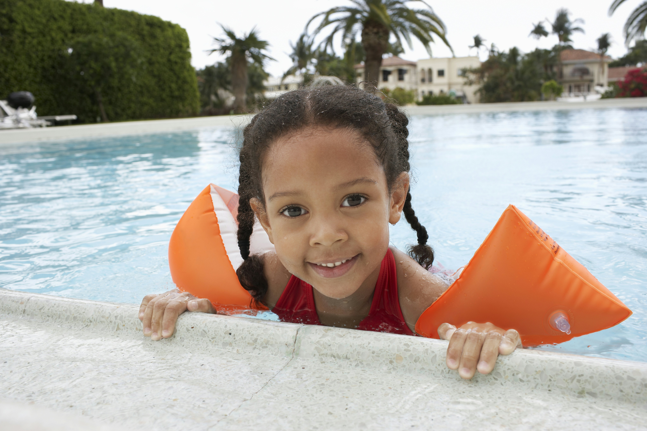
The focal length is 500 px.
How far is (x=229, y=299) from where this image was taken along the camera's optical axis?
7.73 feet

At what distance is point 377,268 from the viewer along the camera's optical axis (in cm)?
209

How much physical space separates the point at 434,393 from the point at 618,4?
2991 centimetres

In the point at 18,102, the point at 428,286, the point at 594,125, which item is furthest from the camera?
the point at 18,102

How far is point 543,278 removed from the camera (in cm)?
175

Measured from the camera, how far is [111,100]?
19.2 m

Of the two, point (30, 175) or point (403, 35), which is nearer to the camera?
point (30, 175)

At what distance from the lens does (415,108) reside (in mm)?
23812

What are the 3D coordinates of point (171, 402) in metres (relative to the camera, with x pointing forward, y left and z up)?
(1.16, 0.35, -0.43)

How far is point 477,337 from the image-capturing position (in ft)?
4.24

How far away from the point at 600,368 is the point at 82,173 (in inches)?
318

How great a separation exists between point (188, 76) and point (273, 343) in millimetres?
22670

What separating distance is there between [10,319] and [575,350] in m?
2.22

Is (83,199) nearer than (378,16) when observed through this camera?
Yes

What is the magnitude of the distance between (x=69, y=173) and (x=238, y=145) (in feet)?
21.3

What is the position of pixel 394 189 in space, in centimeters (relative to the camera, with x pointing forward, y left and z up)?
(194, -27, 10)

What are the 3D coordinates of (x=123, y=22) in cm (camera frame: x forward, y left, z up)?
(1948, 774, 746)

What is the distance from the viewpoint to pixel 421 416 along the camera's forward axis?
3.50 ft

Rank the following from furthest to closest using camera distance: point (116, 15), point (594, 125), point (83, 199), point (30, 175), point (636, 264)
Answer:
1. point (116, 15)
2. point (594, 125)
3. point (30, 175)
4. point (83, 199)
5. point (636, 264)

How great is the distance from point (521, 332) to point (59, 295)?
2201 mm

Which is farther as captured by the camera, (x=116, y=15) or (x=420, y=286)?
(x=116, y=15)

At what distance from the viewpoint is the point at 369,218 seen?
1.60 m

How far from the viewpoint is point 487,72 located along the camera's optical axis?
131 feet
